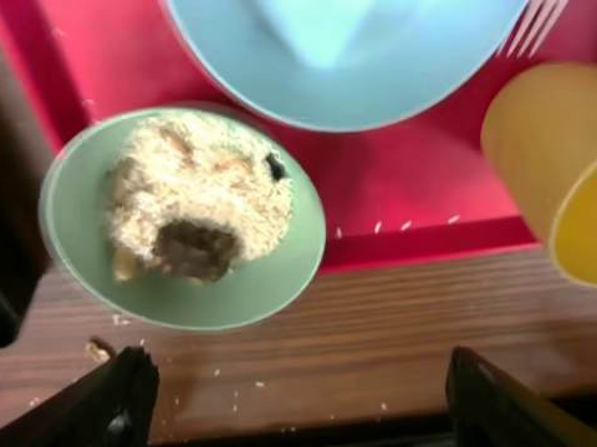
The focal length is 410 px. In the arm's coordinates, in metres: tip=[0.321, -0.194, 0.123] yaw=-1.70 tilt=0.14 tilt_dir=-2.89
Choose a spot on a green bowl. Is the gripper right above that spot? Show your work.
Green bowl: at (275, 279)
Spot straight below the gripper: (288, 165)
Error right in the image ≈ -0.008 m
Error up in the image ≈ -0.056 m
Image right, in the arm's axes = (cos(yaw), sin(yaw)) = (cos(-1.70), sin(-1.70)) = (-0.129, -0.992)
Image up, in the arm's axes = (-sin(yaw), cos(yaw)) = (0.992, -0.129)
Move = error right × image right + error up × image up = -0.008 × (-0.129, -0.992) + (-0.056) × (0.992, -0.129) = (-0.055, 0.015) m
Goal = tip + move = (0.321, -0.194) + (-0.055, 0.015) = (0.266, -0.179) m
Length of the move = √((-0.055)² + 0.015²) = 0.057 m
Lined up (within 0.02 m)? 0.057 ≥ 0.02, so no
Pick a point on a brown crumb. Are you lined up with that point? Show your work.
Brown crumb: at (96, 350)
Spot straight below the gripper: (288, 165)
Error right in the image ≈ -0.137 m
Error up in the image ≈ -0.151 m
Image right, in the arm's axes = (cos(yaw), sin(yaw)) = (cos(-1.70), sin(-1.70)) = (-0.129, -0.992)
Image up, in the arm's axes = (-sin(yaw), cos(yaw)) = (0.992, -0.129)
Move = error right × image right + error up × image up = -0.137 × (-0.129, -0.992) + (-0.151) × (0.992, -0.129) = (-0.132, 0.155) m
Goal = tip + move = (0.321, -0.194) + (-0.132, 0.155) = (0.189, -0.039) m
Length of the move = √((-0.132)² + 0.155²) = 0.204 m
Lined up (within 0.02 m)? 0.204 ≥ 0.02, so no
